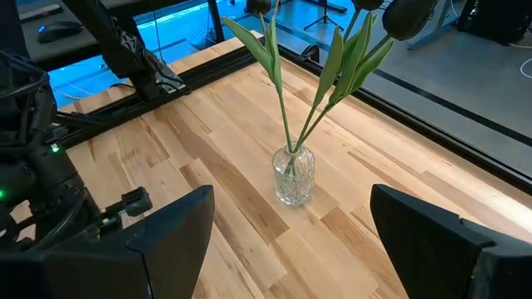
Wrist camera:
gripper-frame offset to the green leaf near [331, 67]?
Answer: 5.2 cm right, 3.7 cm up, 19.9 cm forward.
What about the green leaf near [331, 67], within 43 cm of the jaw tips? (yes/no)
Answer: Yes.
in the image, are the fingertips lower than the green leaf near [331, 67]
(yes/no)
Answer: Yes.
